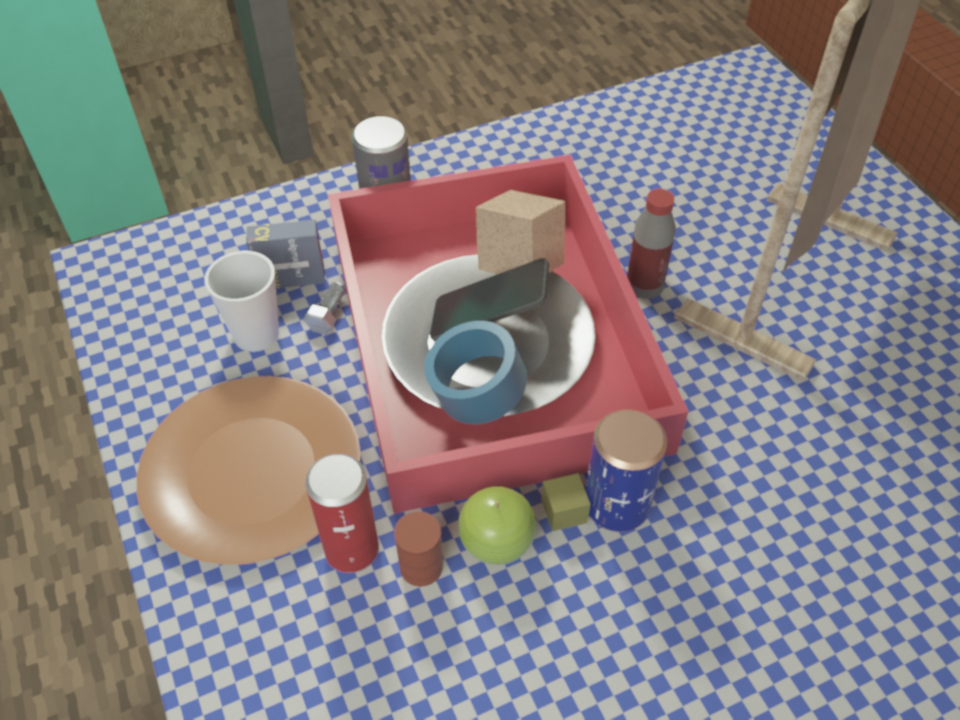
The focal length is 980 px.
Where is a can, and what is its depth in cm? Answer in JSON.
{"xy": [381, 152], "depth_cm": 114.0}
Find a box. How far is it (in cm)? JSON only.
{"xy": [520, 231], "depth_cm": 107.3}
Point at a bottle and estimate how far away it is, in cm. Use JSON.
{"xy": [652, 245], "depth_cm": 108.5}
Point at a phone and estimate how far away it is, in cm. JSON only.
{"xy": [492, 297], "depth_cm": 107.6}
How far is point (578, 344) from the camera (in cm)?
108.6
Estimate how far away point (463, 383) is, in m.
1.068
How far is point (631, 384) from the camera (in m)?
1.071
